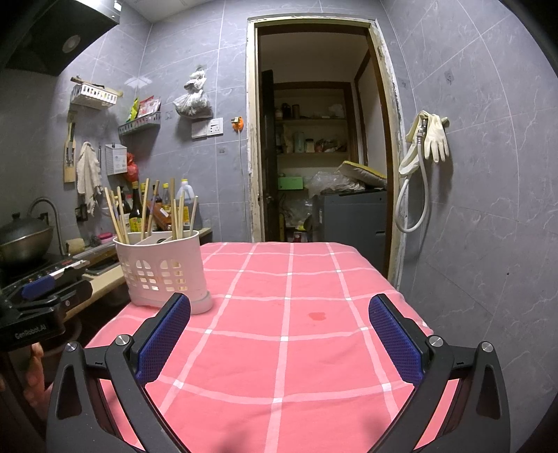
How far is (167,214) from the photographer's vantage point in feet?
3.097

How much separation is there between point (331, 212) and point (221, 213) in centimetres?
68.3

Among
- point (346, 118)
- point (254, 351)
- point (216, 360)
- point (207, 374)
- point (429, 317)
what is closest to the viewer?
point (207, 374)

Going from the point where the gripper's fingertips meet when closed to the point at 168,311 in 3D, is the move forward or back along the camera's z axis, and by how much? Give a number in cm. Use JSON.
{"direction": "back", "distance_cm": 4.4}

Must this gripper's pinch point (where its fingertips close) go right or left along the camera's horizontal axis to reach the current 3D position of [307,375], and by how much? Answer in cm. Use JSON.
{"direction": "right", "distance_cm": 3.1}

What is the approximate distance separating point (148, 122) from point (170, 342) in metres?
1.163

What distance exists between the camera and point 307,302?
341mm

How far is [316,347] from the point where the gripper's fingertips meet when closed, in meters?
0.155

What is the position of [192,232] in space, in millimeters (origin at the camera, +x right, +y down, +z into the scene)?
(-139, -1, 334)

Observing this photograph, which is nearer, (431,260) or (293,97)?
(431,260)

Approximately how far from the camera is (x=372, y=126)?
5.124 ft

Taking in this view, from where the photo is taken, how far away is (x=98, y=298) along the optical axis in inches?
13.62

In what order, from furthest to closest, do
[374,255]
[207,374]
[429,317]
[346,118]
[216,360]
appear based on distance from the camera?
[346,118], [374,255], [429,317], [216,360], [207,374]

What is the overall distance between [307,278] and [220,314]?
0.195 m

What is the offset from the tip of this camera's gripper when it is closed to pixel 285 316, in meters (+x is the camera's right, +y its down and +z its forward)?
(0.011, 0.090, 0.180)

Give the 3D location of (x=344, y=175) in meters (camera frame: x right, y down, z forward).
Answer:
(0.466, -0.402, 1.405)

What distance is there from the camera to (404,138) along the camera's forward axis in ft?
2.736

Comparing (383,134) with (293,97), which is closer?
(383,134)

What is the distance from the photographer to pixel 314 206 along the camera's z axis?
65.68 inches

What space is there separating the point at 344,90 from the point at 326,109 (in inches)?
12.43

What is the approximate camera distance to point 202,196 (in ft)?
3.330

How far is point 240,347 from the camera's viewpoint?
241 millimetres

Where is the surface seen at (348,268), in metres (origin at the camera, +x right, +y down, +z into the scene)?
(0.160, 0.079, 0.454)

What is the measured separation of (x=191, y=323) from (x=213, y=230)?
2.606 feet

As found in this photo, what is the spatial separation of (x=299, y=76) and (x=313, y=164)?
1032mm

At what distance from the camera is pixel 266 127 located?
1632 mm

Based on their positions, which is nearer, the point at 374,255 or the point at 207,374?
the point at 207,374
